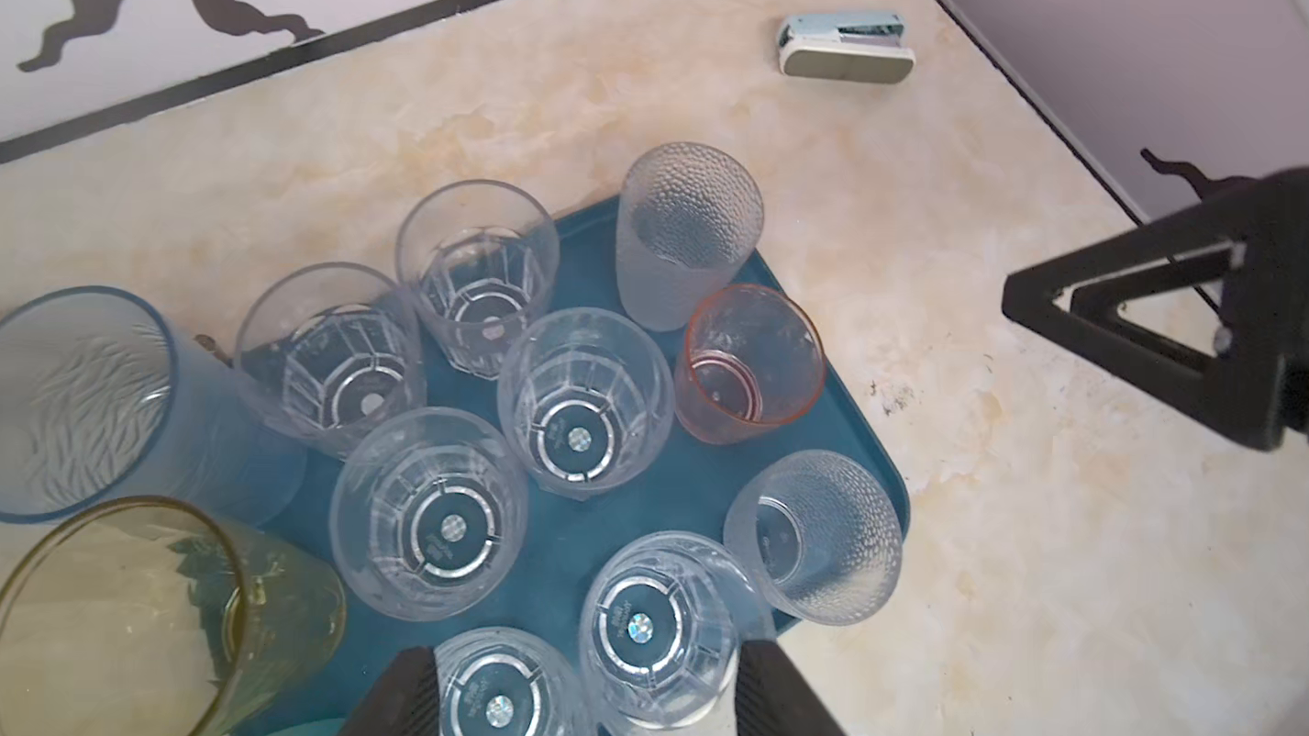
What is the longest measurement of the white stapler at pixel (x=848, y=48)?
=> about 10.5 cm
